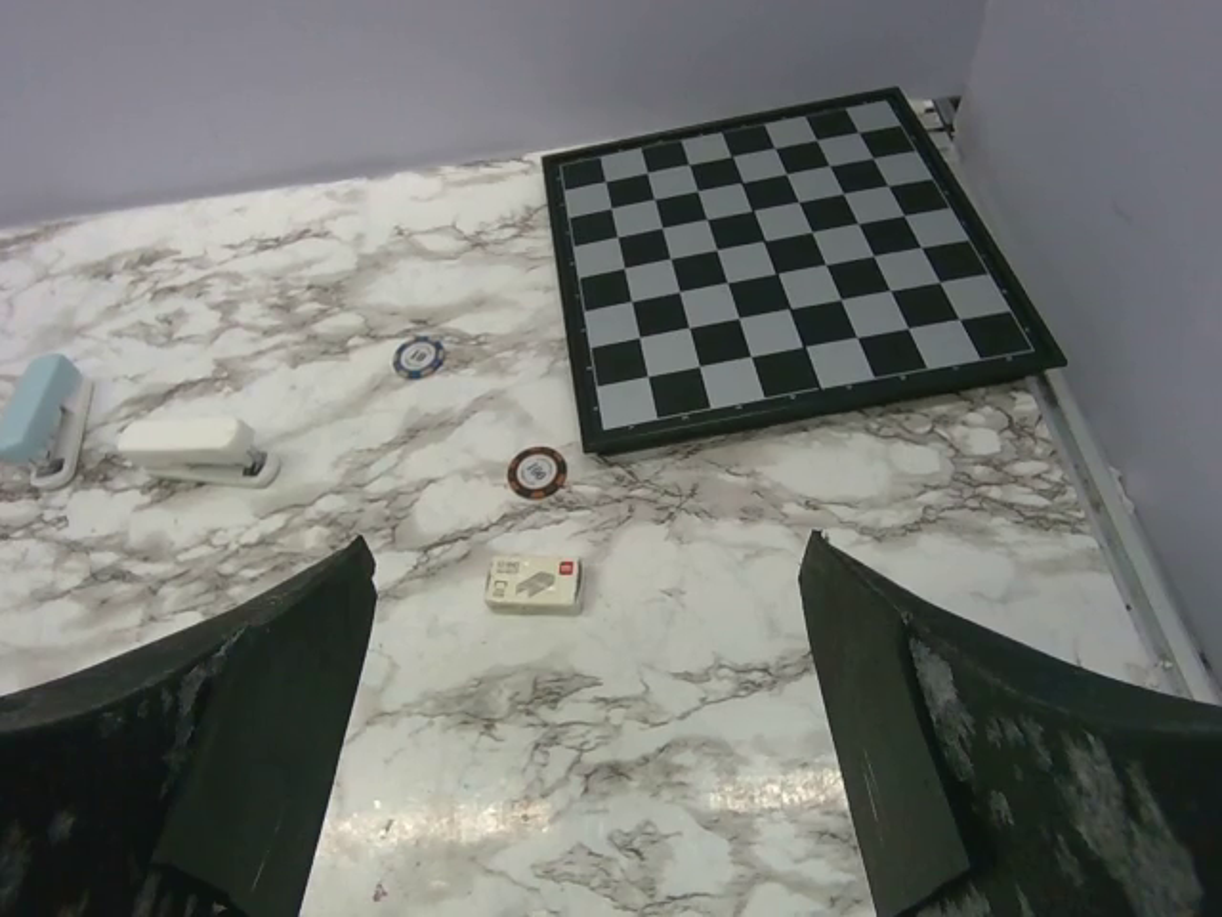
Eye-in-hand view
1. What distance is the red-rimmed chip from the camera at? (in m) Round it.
Estimated at 0.50 meters.
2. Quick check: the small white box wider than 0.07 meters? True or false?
False.
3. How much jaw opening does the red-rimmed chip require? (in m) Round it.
About 0.04 meters across.
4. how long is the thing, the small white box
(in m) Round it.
That's around 0.06 meters.
